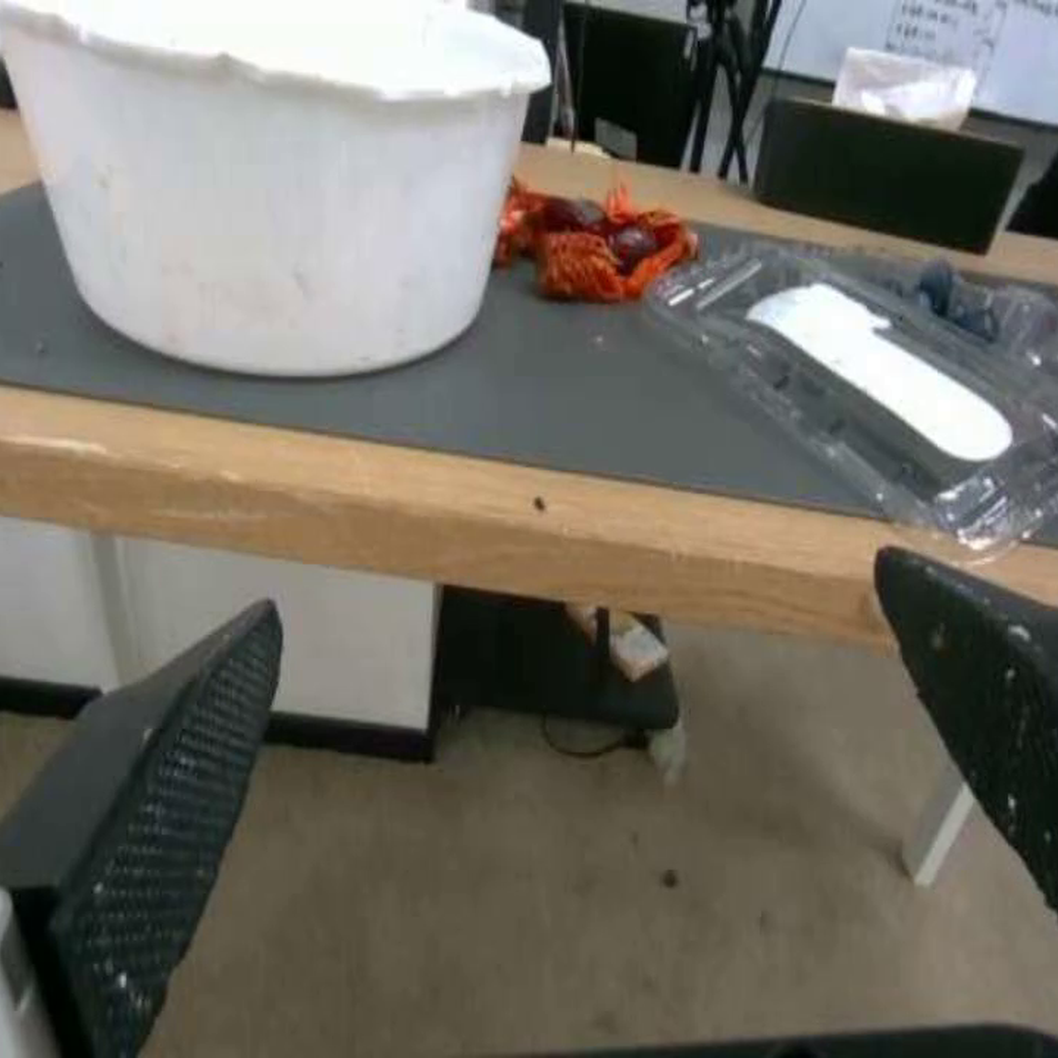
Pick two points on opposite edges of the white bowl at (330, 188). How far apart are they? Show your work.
True size ≈ 17.6 cm
Edges: (43, 188), (507, 188)
Size in the image = 507 − 43 = 464 px
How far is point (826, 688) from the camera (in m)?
1.457
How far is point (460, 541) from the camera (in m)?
0.235
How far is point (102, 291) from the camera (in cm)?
27.1
